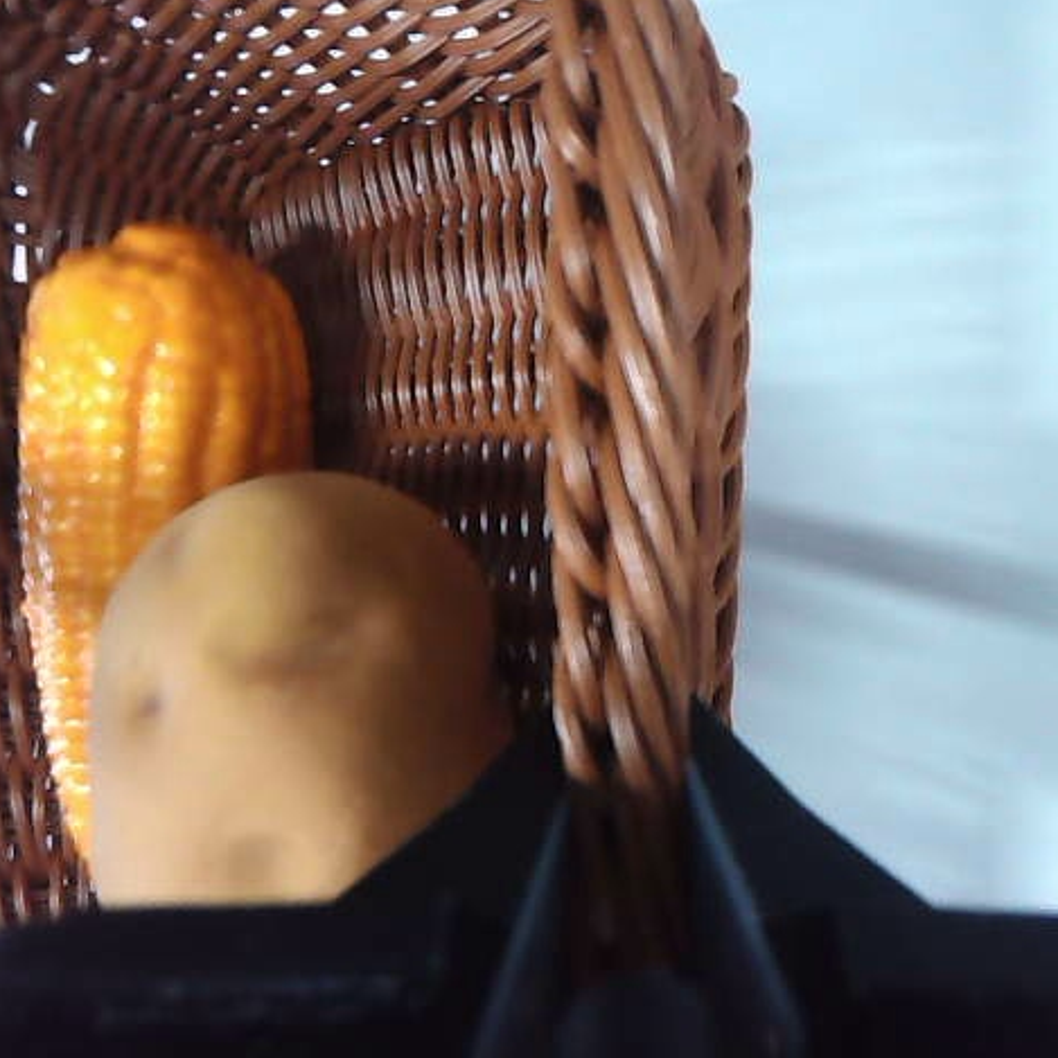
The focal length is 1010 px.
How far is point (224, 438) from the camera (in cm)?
19.3
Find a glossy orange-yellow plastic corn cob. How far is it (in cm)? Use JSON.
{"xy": [143, 429], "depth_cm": 18.7}
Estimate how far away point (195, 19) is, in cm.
20.1
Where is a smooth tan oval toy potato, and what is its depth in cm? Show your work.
Location: (289, 691)
Opposite edges: (93, 690), (497, 690)
Size in the image = 497 - 93 = 404 px
Physical size: about 6.0 cm
Depth = focal length * physical size / size in the image = 1010 * 6.0 / 404 = 15.0 cm
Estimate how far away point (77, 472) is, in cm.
18.7
